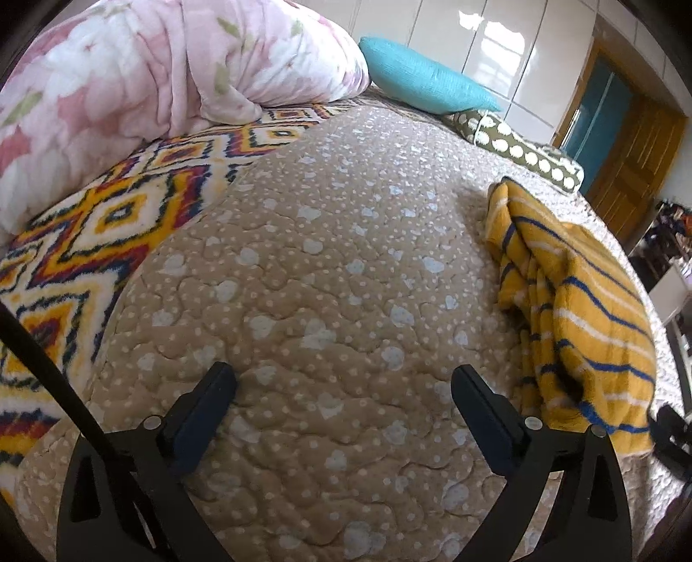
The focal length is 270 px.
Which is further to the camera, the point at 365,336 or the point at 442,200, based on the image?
the point at 442,200

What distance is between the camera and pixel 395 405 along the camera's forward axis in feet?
0.36

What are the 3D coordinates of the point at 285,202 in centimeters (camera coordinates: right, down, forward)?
(-4.3, -6.4, 18.5)

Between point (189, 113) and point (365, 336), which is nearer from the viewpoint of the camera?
point (365, 336)

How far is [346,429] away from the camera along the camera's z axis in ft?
0.32

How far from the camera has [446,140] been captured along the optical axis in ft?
1.47

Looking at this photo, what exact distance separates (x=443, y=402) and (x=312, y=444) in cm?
6.5

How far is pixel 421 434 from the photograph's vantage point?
10.2 cm

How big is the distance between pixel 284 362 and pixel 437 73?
0.73 metres

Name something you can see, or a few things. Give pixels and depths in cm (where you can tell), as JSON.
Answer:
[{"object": "teal knitted pillow", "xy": [424, 82], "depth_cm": 49.1}, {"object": "pink floral quilted duvet", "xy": [152, 74]}]

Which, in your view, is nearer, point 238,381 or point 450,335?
point 238,381

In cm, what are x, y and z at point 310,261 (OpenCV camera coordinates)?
(-2.0, -1.6, 15.4)

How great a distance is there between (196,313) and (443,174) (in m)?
0.33

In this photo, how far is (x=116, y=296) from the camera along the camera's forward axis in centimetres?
11.4

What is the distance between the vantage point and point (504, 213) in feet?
0.62

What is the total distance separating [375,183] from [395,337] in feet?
0.53

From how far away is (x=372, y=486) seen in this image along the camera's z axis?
0.08m

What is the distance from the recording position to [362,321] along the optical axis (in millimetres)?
135
